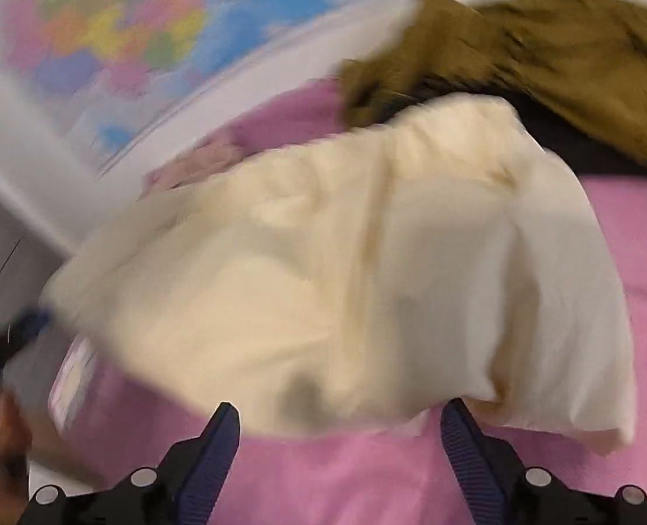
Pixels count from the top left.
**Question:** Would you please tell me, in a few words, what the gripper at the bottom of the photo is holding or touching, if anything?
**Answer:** Nothing clearly held; its fingers are open

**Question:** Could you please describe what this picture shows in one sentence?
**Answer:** A cream-coloured piece of fabric with a gathered edge is spread above a pink cloth surface, with olive and black fabric behind it, a colourful map-like picture at the upper left, and two black gripper fingers at the bottom.

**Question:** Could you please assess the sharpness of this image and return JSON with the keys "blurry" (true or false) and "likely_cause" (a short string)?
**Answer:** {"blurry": true, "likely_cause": "motion"}

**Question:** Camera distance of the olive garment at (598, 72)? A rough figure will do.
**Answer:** Looking through the camera, the olive garment at (598, 72) is about 20 centimeters away.

